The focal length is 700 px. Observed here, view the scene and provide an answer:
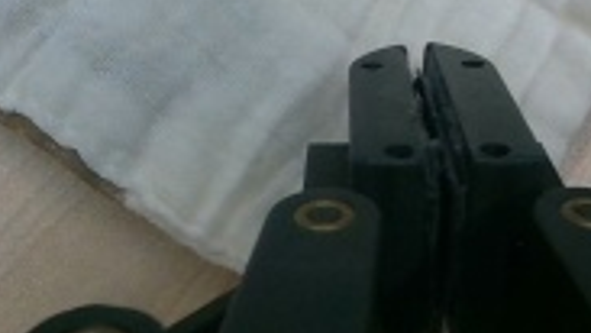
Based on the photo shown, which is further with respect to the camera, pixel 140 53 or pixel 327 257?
pixel 140 53

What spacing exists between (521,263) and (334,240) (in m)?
0.022

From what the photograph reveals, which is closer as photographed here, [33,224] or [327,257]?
[327,257]

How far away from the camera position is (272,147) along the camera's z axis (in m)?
0.110

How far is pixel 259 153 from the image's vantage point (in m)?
0.110

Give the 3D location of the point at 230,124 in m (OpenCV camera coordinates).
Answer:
(-0.010, -0.007, 0.111)

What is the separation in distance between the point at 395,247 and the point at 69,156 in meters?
0.054

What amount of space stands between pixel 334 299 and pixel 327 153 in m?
0.032

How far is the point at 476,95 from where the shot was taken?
0.088 meters

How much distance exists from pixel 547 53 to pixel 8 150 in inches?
3.45

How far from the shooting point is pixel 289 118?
11.1 centimetres

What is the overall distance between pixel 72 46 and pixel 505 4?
2.83 inches

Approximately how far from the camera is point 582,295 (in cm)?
6.1

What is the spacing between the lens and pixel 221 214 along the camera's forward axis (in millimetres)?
108

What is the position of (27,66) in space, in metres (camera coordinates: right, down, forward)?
(-0.041, -0.016, 0.111)

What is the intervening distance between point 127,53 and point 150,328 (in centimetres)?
5.8

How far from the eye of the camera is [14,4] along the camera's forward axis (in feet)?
0.370

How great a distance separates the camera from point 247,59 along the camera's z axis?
0.113 metres

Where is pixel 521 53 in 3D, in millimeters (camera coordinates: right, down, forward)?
(39, -19, 116)

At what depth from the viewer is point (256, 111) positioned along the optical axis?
11.1 cm
